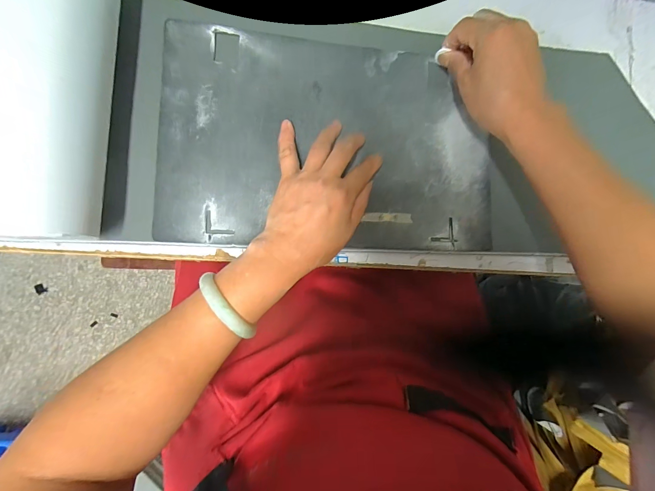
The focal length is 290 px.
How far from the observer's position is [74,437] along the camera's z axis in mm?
188

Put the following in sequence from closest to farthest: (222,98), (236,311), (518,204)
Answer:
1. (236,311)
2. (222,98)
3. (518,204)

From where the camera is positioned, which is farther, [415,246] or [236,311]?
[415,246]

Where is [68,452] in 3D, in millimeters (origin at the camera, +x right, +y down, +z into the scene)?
(-164, 131, 184)

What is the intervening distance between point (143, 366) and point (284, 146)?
0.222m

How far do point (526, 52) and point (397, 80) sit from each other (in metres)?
0.122

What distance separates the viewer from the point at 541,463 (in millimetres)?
469

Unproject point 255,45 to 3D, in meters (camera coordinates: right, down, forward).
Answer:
(-0.075, -0.209, 0.305)

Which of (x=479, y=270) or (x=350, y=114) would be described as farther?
(x=479, y=270)

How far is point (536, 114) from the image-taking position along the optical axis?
25.9cm

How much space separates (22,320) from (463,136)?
52.20 inches

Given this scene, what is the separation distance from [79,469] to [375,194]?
1.026 ft

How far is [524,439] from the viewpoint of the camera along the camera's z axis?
0.325 meters

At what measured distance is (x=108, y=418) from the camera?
0.197 meters

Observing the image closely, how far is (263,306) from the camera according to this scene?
0.254 m

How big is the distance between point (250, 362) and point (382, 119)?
31.6 centimetres

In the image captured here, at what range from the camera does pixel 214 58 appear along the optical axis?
0.299 metres

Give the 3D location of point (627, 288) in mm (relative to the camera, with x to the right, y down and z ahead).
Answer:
(243, 35, 236)

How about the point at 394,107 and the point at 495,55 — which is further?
the point at 394,107

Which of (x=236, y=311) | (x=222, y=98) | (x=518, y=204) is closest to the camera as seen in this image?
(x=236, y=311)

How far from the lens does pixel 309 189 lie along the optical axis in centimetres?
25.9

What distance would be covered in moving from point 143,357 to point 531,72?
1.283 ft

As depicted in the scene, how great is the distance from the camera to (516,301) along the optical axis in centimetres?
70.1
